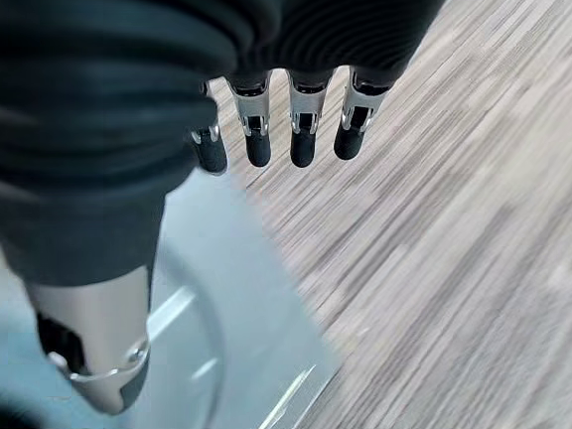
Operator: Find the depth of the point at 477,71. Answer in centimetres. Just the number.
Robot: 74.2
Operator: camera to the point at 523,309 distance pls
Answer in centimetres. Just the number.
Robot: 42.0
Operator: which is nearer, the point at 315,390 or the point at 32,187
Robot: point at 32,187
Operator: Is it more than 100 cm from the camera to the point at 363,275?
Robot: No
Operator: Is the point at 470,206 out past 120 cm from the camera?
Robot: No
Operator: I'd like the distance from the camera to the point at 147,262. Answer in centimetres. Just the number.
Robot: 6.2
Operator: Work out how far the point at 147,262 is from the point at 477,71. Answer in centimetres. Just the number.
Robot: 88.4
